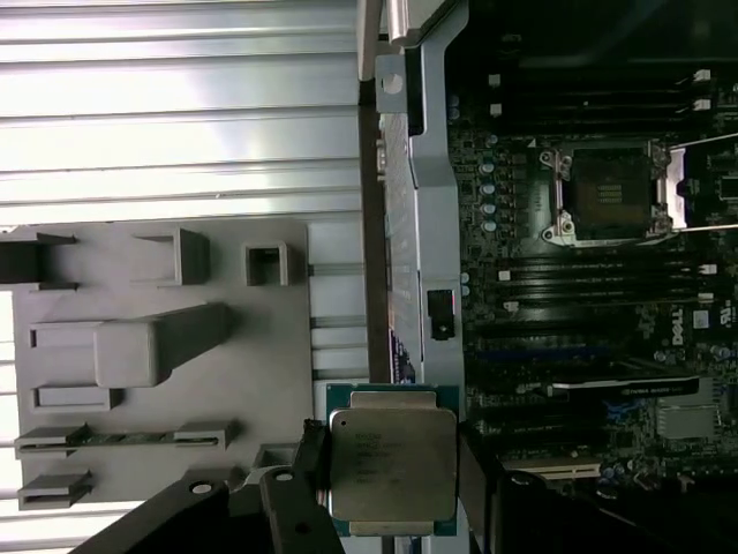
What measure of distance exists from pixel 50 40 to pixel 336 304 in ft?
0.94

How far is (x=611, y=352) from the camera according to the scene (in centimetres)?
32.2

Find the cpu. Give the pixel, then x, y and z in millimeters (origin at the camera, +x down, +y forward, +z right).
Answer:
(392,476), at (64, 153, 9)

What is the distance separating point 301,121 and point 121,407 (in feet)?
0.83

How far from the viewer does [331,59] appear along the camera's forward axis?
0.34 m

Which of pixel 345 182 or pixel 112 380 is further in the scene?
pixel 345 182

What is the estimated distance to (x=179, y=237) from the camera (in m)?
0.30

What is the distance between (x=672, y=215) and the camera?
32.5 cm

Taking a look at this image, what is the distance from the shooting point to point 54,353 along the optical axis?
0.33 metres

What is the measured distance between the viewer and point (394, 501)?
0.15m

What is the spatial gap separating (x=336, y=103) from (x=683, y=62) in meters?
0.25

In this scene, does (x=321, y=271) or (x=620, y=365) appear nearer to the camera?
(x=620, y=365)

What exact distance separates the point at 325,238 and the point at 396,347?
0.10m

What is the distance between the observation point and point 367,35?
231 millimetres

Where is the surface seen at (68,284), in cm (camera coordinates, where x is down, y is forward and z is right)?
(-0.1, 32.6, -21.5)

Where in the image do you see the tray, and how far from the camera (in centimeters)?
(162, 345), 20.9 centimeters

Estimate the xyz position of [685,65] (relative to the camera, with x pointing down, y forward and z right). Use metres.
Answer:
(-0.159, 0.327, 0.230)

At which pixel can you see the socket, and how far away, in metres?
(609,194), 0.330 metres

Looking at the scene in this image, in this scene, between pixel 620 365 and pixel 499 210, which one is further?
pixel 499 210

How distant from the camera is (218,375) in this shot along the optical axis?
0.34 m
